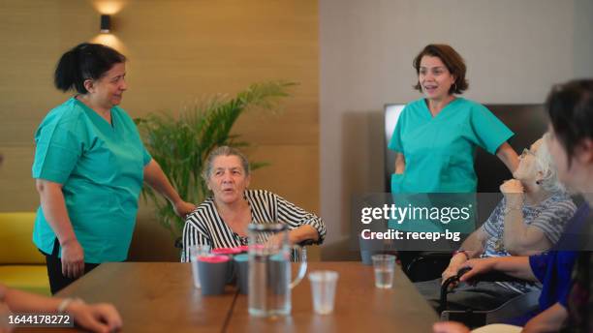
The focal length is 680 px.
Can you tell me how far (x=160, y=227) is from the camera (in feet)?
15.1

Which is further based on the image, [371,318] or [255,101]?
[255,101]

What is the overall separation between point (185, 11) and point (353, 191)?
1.71 metres

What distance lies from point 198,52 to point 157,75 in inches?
12.4

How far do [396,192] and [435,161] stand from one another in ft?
1.04

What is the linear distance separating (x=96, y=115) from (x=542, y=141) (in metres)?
1.72

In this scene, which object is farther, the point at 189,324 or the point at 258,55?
the point at 258,55

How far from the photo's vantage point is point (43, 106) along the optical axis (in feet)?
14.8

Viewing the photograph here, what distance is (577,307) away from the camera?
5.39 ft

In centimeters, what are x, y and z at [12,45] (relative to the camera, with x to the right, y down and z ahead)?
(-188, -80, 448)

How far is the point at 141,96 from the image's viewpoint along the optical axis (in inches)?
179

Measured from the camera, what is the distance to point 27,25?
449cm

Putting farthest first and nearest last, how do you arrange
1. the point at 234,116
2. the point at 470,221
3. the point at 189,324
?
the point at 234,116
the point at 470,221
the point at 189,324

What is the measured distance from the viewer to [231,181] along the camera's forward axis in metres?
2.68

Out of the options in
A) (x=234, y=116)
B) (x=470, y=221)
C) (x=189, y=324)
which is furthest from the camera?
(x=234, y=116)

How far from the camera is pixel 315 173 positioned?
15.3 ft

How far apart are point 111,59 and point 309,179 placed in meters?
2.15

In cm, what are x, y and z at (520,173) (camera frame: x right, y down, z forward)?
(83, 3, 250)

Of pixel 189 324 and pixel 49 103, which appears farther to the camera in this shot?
pixel 49 103

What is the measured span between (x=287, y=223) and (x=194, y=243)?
0.46 meters

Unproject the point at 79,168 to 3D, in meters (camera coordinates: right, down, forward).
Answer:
(-0.85, 0.01, 2.65)

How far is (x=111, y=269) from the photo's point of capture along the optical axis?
2.29 metres

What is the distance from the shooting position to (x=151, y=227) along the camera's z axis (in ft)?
15.2
